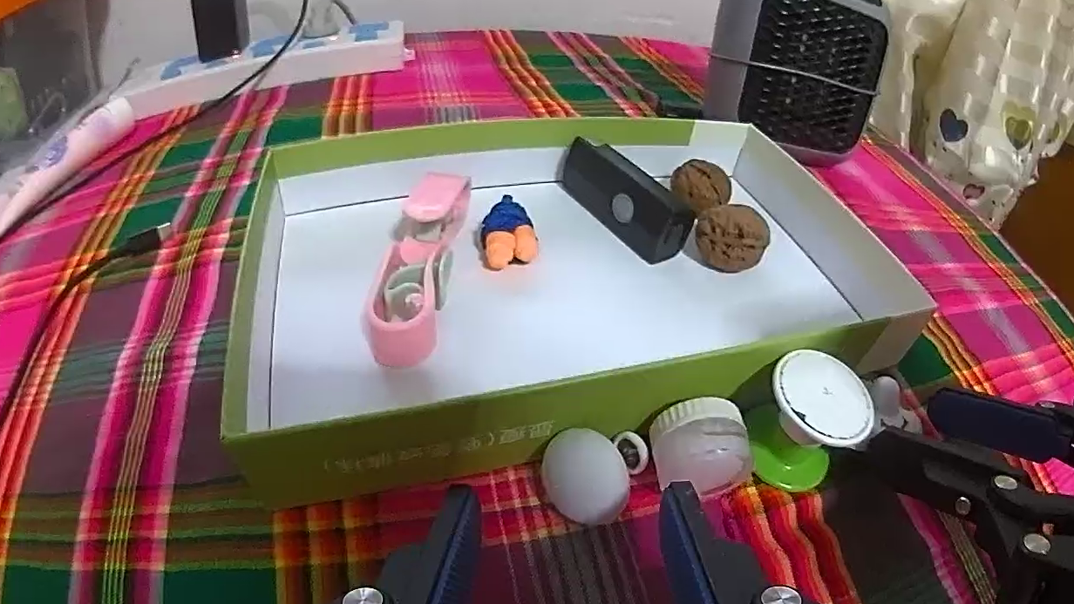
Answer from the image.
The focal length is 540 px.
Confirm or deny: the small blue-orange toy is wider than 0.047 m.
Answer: no
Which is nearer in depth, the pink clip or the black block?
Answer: the pink clip
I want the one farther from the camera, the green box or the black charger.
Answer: the black charger
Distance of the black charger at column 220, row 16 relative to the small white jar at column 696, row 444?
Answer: 0.434 m
